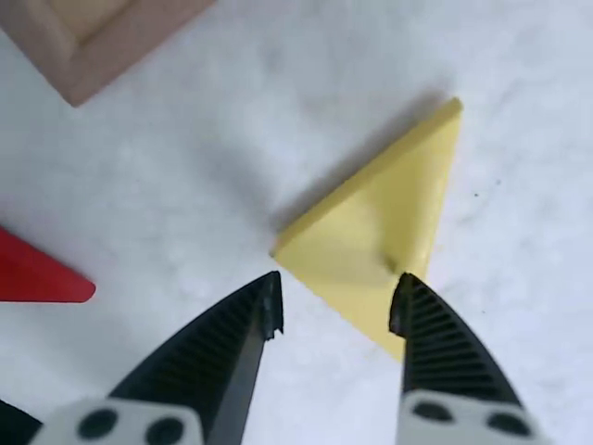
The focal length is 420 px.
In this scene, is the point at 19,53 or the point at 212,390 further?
the point at 19,53

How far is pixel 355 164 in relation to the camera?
121mm

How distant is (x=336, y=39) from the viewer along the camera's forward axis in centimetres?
10.3

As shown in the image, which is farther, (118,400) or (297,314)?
(297,314)

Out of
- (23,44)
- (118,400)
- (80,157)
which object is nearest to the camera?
(118,400)

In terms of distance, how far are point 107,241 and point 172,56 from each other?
0.236 ft

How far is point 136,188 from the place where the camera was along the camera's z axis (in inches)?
5.27

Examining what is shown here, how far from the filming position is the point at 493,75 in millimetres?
103

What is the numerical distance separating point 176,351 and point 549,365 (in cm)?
13.7

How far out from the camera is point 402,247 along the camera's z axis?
0.133 metres

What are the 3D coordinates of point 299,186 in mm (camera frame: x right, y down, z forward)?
(-2, -11, 127)

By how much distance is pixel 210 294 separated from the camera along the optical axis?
0.515ft

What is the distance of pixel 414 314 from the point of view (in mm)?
107

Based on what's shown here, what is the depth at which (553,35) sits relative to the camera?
9.7 centimetres

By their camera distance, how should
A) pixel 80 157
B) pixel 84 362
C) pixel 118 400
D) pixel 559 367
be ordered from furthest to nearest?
pixel 84 362 > pixel 559 367 > pixel 80 157 > pixel 118 400

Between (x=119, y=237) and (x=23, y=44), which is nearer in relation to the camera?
(x=23, y=44)

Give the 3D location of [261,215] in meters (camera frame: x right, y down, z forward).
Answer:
(-0.015, -0.002, 0.134)

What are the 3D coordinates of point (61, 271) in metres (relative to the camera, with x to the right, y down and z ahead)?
(-0.090, 0.018, 0.153)

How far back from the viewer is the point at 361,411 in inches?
7.46

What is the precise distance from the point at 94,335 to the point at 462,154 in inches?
6.38

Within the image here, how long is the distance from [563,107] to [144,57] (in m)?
0.105

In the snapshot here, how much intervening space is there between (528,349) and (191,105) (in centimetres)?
14.2

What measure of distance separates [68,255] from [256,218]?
0.074m
